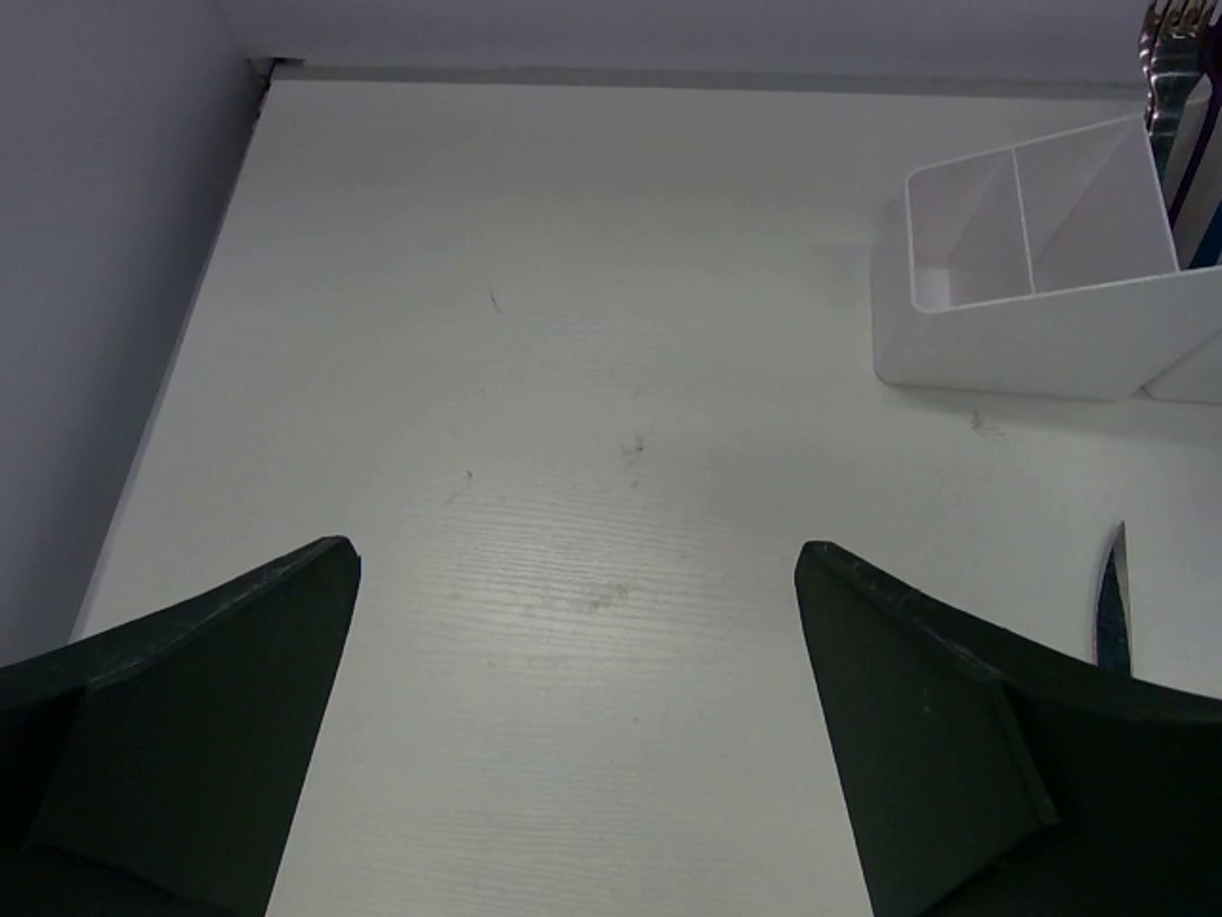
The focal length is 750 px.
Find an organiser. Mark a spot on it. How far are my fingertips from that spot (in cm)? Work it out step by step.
Where the fingertips would meet: pixel (574, 555), depth: about 14.9 cm
Organiser: pixel (1024, 272), depth: about 36.0 cm
Forward = object depth - fingertip depth = 36.0 - 14.9 = 21.1 cm
Right of the fingertips: about 21.1 cm
Down from the fingertips: about -11.3 cm
Total distance = sqrt(forward^2 + right^2 + down^2) = sqrt(21.1^2 + 21.1^2 + (-11.3)^2) = 31.9 cm
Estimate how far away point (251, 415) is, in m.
0.438
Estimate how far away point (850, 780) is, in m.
0.119
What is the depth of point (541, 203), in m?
0.494
